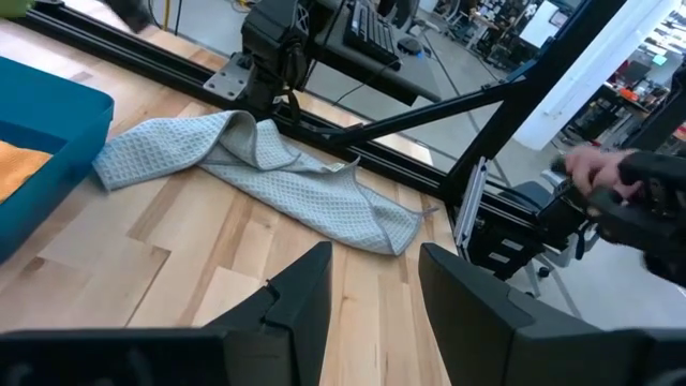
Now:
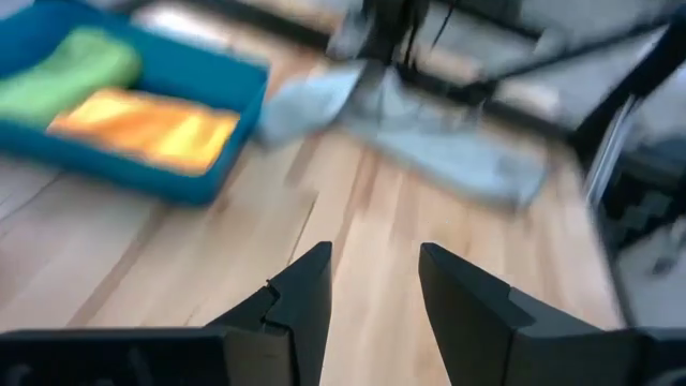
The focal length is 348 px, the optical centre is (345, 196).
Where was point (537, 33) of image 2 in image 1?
[410, 99]
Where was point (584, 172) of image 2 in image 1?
[452, 224]
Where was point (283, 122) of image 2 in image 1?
[135, 165]
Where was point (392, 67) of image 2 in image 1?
[270, 114]
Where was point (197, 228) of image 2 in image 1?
out of view
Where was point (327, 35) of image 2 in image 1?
[204, 79]
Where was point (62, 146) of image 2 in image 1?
out of view
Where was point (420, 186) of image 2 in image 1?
[295, 237]
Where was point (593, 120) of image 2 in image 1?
[457, 176]
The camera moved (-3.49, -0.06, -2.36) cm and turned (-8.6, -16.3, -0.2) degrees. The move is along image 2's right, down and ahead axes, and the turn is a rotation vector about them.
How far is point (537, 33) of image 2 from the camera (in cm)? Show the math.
Same point in image 1: (410, 99)
Lens distortion: small
With the camera's turn undone = (410, 99) rotated by (8.6, 16.3, 0.2) degrees = (530, 26)
Shift in x = 530 − 537 = -7 px, too small to triangulate
Depth ≈ 78.4 cm
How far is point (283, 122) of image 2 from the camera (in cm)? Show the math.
Same point in image 1: (135, 165)
Lens distortion: small
With the camera's turn undone = (135, 165) rotated by (8.6, 16.3, 0.2) degrees = (250, 117)
Shift in x = 250 − 283 = -33 px
Pixels from centre = 250 − 345 = -95 px
Depth = (focal length × move right − pixels from centre × move ahead) ÷ shift = (348 × (-3.49) − (-95) × (-2.36)) ÷ (-33) = (-1214.52 − 224.2) ÷ (-33) = -1438.72 ÷ (-33) = 43.6 cm
